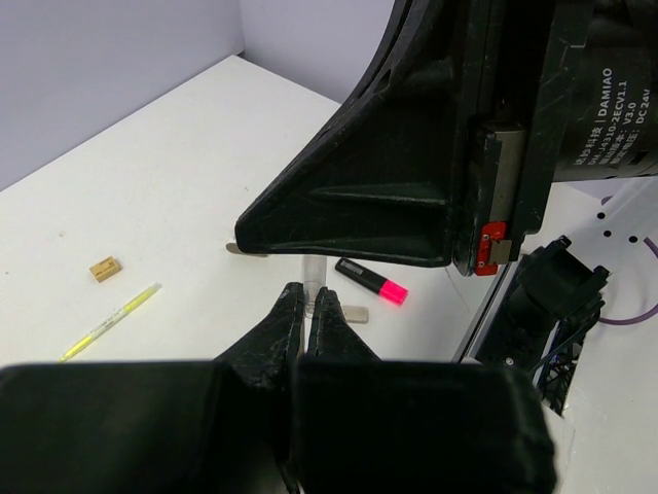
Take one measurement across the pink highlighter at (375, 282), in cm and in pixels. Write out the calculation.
True span ≈ 10.5 cm
Opposite edges: (338, 262), (405, 299)
Span in the image = √((405 - 338)² + (299 - 262)²) = 77 px
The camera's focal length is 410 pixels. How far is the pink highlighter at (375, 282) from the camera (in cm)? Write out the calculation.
Depth = focal length × true span / span in the image = 410 × 10.5 / 77 = 55.9 cm
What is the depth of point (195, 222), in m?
0.61
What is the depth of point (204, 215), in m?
0.62
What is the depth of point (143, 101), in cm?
76.5
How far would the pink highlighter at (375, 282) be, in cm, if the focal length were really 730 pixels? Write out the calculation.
Depth = focal length × true span / span in the image = 730 × 10.5 / 77 = 99.5 cm
